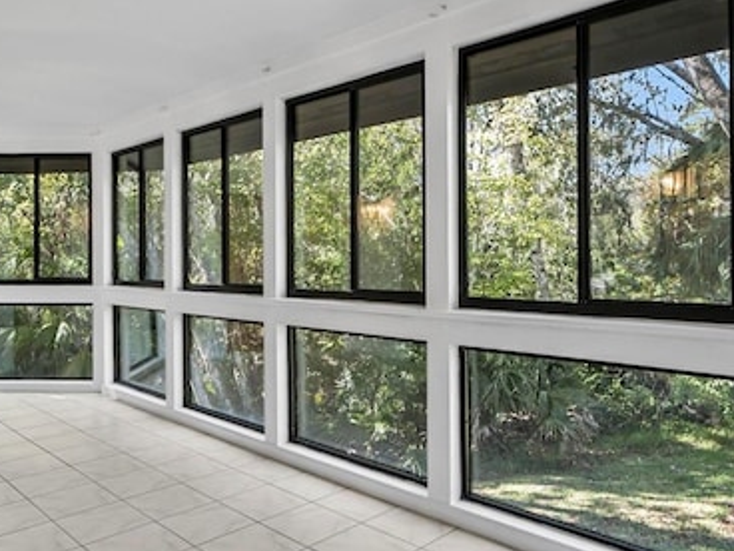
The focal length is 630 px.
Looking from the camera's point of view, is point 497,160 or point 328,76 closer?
point 497,160

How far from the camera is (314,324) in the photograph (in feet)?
13.6

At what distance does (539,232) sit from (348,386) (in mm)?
1665

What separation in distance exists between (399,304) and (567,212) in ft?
3.58

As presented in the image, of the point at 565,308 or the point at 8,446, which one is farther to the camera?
the point at 8,446

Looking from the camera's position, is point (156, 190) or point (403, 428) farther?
point (156, 190)

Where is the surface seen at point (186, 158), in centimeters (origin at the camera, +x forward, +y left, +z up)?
(531, 155, 100)

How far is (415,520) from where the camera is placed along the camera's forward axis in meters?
3.46

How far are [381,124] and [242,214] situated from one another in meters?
1.48

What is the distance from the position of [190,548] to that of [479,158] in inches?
94.9

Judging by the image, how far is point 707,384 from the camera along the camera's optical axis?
269 cm

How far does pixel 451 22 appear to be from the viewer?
325cm

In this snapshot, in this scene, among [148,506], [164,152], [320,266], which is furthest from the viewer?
[164,152]

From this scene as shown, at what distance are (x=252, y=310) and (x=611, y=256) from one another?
2556 millimetres

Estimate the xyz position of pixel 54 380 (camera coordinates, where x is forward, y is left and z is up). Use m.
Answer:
(6.42, 3.26, -1.09)

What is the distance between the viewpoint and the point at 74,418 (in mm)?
5404

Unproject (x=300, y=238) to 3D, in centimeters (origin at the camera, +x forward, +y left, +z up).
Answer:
(431, 47, 26)

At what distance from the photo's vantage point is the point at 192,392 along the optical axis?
538 cm

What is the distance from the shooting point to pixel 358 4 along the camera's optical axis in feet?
10.7

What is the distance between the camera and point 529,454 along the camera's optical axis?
326 cm

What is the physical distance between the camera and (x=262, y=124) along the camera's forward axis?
14.8 feet

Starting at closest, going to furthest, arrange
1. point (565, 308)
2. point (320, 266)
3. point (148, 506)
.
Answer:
point (565, 308)
point (148, 506)
point (320, 266)

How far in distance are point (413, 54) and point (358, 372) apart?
6.35 feet
